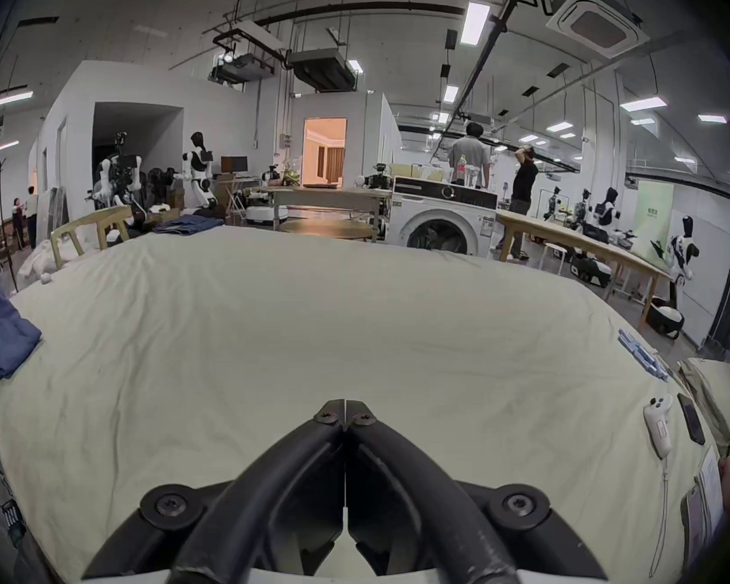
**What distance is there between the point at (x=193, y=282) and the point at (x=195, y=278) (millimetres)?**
Roughly 23 millimetres.

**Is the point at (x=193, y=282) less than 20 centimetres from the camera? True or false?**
False.

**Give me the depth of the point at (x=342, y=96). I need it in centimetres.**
499.5 centimetres from the camera.

